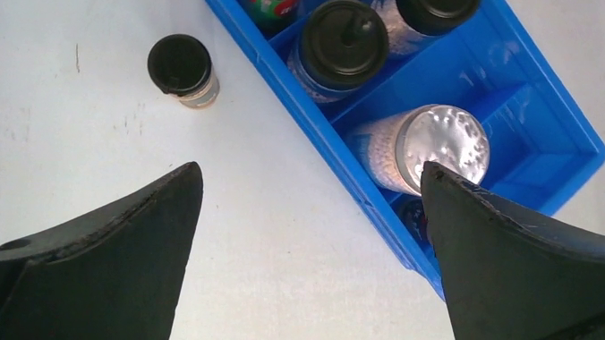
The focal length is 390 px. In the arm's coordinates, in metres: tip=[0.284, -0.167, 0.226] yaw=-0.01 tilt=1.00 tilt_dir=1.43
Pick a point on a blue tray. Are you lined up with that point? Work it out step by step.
Blue tray: at (482, 72)
Where the gripper would land if lowered straight down: (266, 169)
Offset right in the picture ≈ 0.217 m
Offset up in the picture ≈ 0.098 m
Picture right, in the arm's axes = (cos(yaw), sin(yaw)) = (cos(-0.01), sin(-0.01)) = (1.000, -0.010)
Picture up, in the arm's axes = (-sin(yaw), cos(yaw)) = (0.010, 1.000)
Move = offset right × picture right + offset up × picture up = 0.217 × (1.000, -0.010) + 0.098 × (0.010, 1.000) = (0.218, 0.096) m
New position = tip + move = (0.284, -0.167) + (0.218, 0.096) = (0.502, -0.071) m
Distance to move = √(0.218² + 0.096²) = 0.238 m
Lined up (within 0.02 m)? 0.238 ≥ 0.02, so no
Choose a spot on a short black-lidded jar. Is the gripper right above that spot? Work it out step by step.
Short black-lidded jar: at (180, 64)
Where the gripper would land if lowered straight down: (266, 169)
Offset right in the picture ≈ -0.066 m
Offset up in the picture ≈ 0.069 m
Picture right, in the arm's axes = (cos(yaw), sin(yaw)) = (cos(-0.01), sin(-0.01)) = (1.000, -0.010)
Picture up, in the arm's axes = (-sin(yaw), cos(yaw)) = (0.010, 1.000)
Move = offset right × picture right + offset up × picture up = -0.066 × (1.000, -0.010) + 0.069 × (0.010, 1.000) = (-0.065, 0.070) m
New position = tip + move = (0.284, -0.167) + (-0.065, 0.070) = (0.219, -0.097) m
Distance to move = √((-0.065)² + 0.070²) = 0.096 m
Lined up (within 0.02 m)? 0.096 ≥ 0.02, so no
